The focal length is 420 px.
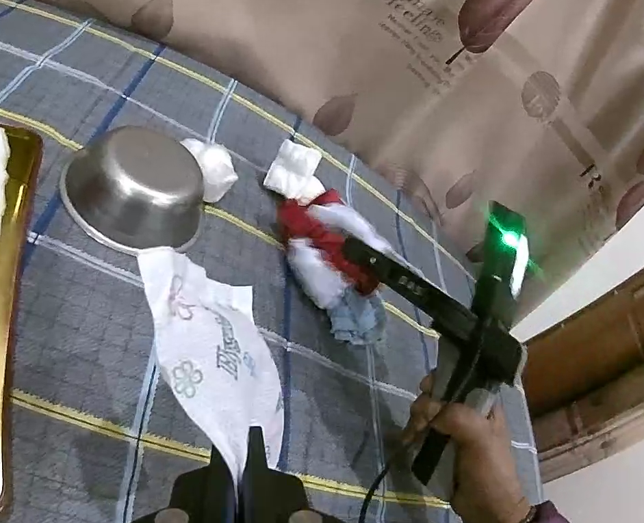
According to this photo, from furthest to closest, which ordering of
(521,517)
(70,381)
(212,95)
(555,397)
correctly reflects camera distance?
1. (555,397)
2. (212,95)
3. (521,517)
4. (70,381)

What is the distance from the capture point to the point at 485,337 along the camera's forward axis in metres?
0.263

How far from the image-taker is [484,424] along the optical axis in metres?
0.267

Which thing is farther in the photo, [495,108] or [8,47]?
[495,108]

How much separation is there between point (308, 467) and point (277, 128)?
16.37 inches

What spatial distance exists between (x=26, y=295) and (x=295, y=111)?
46.1 centimetres

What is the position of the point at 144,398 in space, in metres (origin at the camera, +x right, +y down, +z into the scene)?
(-0.104, 0.080, 0.222)

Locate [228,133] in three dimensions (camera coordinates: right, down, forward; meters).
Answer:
(-0.102, -0.151, 0.467)

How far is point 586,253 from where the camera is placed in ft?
2.167

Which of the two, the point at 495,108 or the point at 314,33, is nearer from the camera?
the point at 314,33

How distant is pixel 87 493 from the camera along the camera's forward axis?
16.6cm

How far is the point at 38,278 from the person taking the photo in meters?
0.217

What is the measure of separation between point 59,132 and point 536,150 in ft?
2.232

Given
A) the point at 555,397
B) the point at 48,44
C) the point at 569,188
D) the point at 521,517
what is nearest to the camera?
the point at 521,517

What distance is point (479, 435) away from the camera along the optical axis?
0.864 feet

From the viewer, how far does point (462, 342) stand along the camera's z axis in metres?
0.269

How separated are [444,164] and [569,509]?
1585 millimetres

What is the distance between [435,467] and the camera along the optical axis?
0.286m

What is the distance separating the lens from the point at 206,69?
1.627ft

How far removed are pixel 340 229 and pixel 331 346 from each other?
10.7cm

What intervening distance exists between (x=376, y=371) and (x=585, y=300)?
0.856 m

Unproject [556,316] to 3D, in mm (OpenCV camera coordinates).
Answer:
(640, 119, 1005)

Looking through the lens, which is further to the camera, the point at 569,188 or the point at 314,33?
the point at 569,188
